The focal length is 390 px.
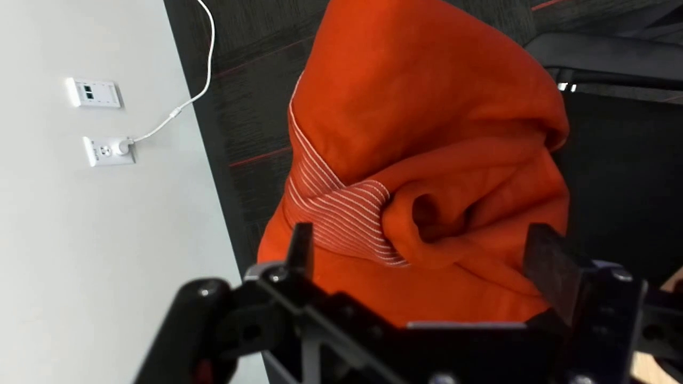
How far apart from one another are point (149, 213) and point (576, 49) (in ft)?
3.398

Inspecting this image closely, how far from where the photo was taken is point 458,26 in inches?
10.02

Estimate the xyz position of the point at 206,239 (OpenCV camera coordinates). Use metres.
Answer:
(-0.440, 0.147, 1.250)

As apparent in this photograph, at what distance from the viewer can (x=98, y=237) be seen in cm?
93.2

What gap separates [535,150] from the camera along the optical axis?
434mm

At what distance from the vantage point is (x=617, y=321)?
8.8cm

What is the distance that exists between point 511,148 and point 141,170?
1.010m

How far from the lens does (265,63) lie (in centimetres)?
132.6

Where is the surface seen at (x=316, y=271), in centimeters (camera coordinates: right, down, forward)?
(-1.8, 5.1, 25.4)

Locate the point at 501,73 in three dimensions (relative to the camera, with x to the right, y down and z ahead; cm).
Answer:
(12.4, -9.5, 31.0)

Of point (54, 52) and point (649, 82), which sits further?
point (54, 52)

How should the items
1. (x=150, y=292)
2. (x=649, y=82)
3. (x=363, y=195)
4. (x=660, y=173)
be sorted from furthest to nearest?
(x=150, y=292) > (x=660, y=173) > (x=649, y=82) > (x=363, y=195)

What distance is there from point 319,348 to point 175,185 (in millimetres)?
1197

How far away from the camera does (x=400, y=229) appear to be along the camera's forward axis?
22.3 cm

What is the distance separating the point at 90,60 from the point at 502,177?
1.077 m

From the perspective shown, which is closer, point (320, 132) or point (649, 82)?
point (320, 132)

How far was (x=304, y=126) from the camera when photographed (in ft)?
0.816

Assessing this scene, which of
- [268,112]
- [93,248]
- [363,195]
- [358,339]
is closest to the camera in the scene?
[358,339]

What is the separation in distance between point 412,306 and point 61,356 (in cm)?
87.2

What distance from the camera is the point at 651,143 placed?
58.8 centimetres

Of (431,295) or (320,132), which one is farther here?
(431,295)

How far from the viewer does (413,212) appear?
247 millimetres

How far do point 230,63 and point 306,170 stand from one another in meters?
1.261
